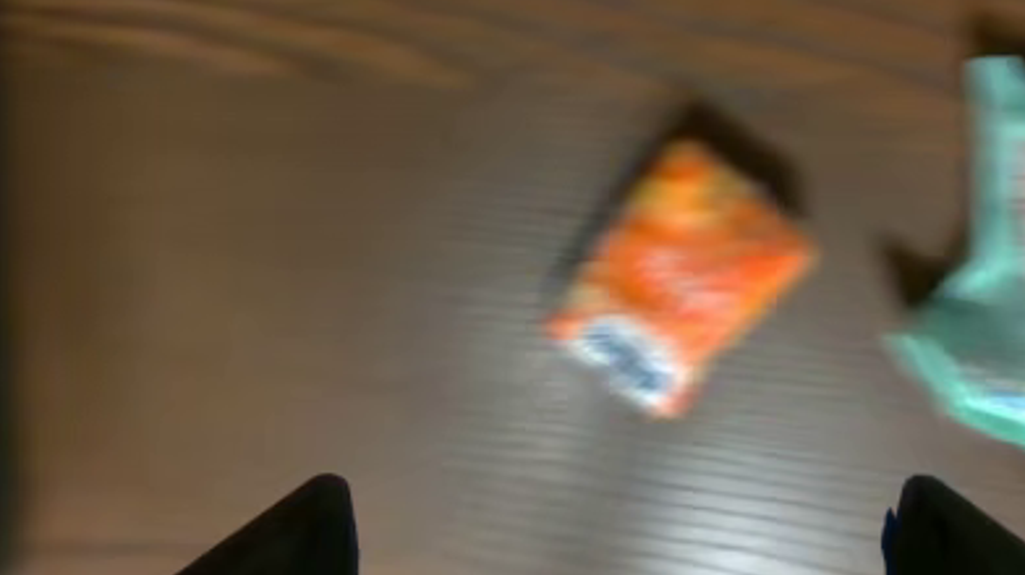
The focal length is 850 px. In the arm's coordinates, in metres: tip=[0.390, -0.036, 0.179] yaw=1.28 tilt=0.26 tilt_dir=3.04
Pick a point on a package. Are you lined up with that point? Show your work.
Package: pixel (699, 260)
Going straight down, the gripper lands at: (638, 228)
Error right in the image ~ 0.018 m
Error up in the image ~ -0.008 m
Image right, in the arm's axes = (cos(yaw), sin(yaw)) = (cos(1.28), sin(1.28)) = (0.287, 0.958)
Image up, in the arm's axes = (-sin(yaw), cos(yaw)) = (-0.958, 0.287)
Move = error right * image right + error up * image up = 0.018 * (0.287, 0.958) + (-0.008) * (-0.958, 0.287) = (0.013, 0.015) m
New position = tip + move = (0.390, -0.036) + (0.013, 0.015) = (0.403, -0.021) m
Distance to move = sqrt(0.013**2 + 0.015**2) = 0.01985 m
Lined up (within 0.02 m)? 0.01985 < 0.02, so yes
